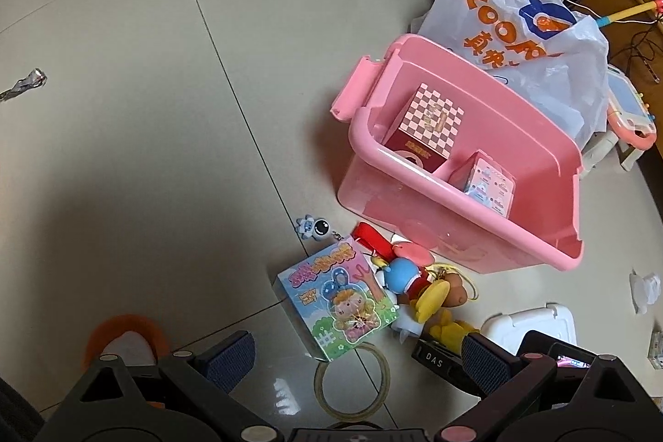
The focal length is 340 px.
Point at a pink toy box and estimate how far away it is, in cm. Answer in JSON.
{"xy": [444, 232], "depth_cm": 35.7}
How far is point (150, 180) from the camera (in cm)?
34.1
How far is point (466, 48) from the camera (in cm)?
44.6
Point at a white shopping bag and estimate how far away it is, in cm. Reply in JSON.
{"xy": [500, 13], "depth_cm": 37.6}
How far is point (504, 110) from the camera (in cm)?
36.2
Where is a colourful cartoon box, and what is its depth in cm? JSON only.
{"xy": [332, 290], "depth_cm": 30.3}
